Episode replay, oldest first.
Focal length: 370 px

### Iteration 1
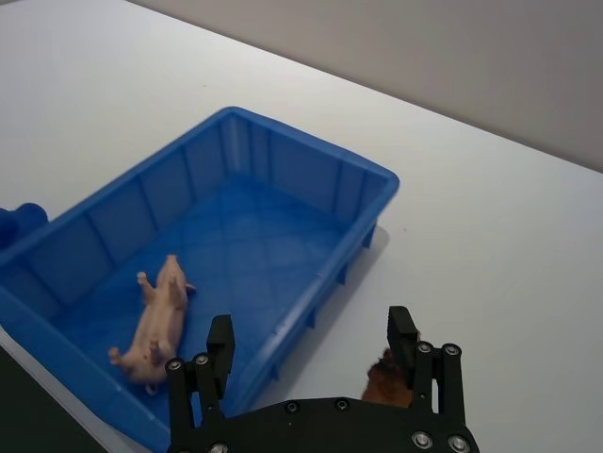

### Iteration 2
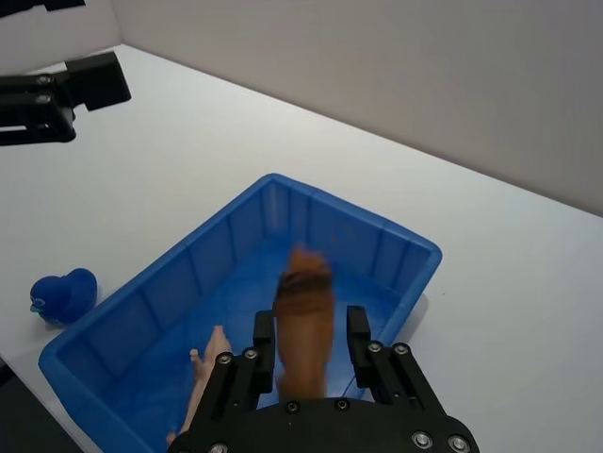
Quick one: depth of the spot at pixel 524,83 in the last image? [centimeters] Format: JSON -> {"answer_cm": 41.4}
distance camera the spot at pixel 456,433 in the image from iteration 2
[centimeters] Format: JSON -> {"answer_cm": 9.9}
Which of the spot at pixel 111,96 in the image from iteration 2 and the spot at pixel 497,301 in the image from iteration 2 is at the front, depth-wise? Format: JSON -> {"answer": "spot at pixel 111,96 in the image from iteration 2"}
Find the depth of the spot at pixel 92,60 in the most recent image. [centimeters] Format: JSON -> {"answer_cm": 14.8}
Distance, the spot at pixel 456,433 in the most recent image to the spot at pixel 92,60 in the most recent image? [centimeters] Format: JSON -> {"answer_cm": 18.2}
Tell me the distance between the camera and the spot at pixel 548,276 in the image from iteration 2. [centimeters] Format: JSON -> {"answer_cm": 37.3}
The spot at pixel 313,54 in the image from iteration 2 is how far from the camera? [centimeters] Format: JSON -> {"answer_cm": 55.3}
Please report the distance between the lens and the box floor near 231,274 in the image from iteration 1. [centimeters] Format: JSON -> {"answer_cm": 31.1}
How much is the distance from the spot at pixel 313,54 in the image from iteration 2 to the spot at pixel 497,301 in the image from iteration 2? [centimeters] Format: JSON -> {"answer_cm": 42.1}
